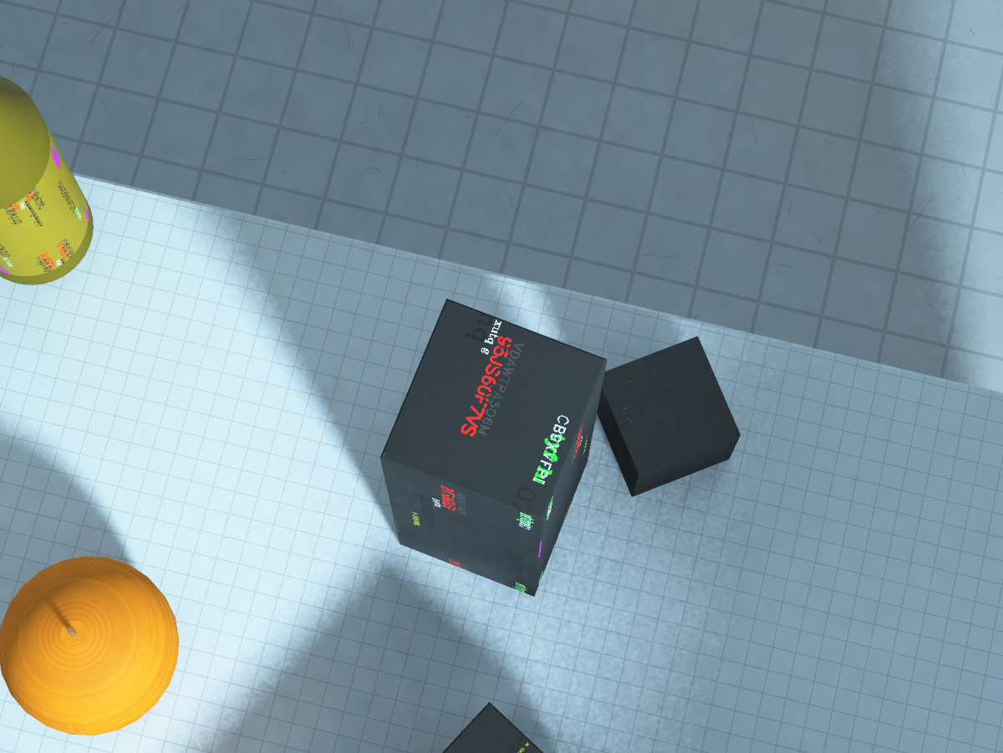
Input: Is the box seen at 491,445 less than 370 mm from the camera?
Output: no
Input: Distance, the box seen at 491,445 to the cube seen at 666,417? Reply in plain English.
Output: The box seen at 491,445 and the cube seen at 666,417 sit about 168 mm from each other.
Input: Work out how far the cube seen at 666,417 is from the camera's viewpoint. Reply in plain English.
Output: Seen from the camera, the cube seen at 666,417 lies at a depth of 1017 mm.
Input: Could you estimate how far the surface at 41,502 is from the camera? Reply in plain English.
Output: The picture puts the surface at 41,502 at a depth of 1058 mm.
